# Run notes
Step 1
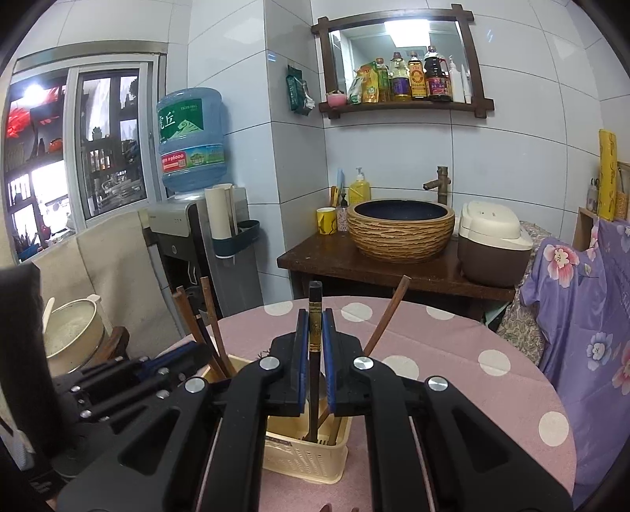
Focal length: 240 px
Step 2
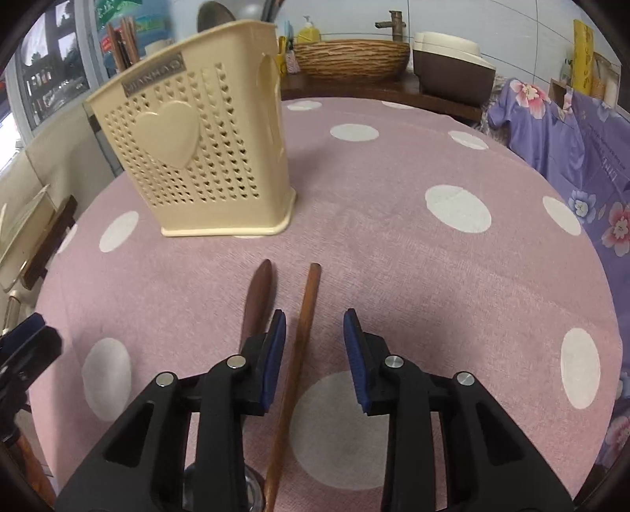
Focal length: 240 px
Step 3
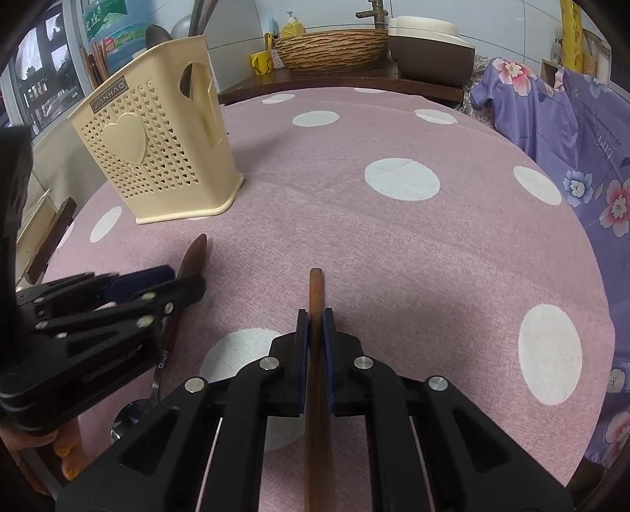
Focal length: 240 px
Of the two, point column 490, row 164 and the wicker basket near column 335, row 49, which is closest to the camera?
point column 490, row 164

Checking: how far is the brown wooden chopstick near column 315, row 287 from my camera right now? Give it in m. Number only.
0.139

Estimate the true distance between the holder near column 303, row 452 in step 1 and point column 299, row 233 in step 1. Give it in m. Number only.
0.868

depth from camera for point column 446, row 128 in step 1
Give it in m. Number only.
0.795

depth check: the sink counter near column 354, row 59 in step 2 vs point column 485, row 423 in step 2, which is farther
sink counter near column 354, row 59 in step 2

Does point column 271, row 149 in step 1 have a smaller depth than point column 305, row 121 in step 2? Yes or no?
No

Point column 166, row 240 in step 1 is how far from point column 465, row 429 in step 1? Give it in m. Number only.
0.970

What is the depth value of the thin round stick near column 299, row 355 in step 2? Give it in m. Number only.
0.125

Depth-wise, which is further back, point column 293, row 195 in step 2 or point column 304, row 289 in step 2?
point column 293, row 195 in step 2

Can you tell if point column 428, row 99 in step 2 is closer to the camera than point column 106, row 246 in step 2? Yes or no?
No

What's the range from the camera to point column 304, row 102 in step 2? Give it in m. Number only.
0.439

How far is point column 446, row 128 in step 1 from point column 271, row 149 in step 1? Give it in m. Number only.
0.711

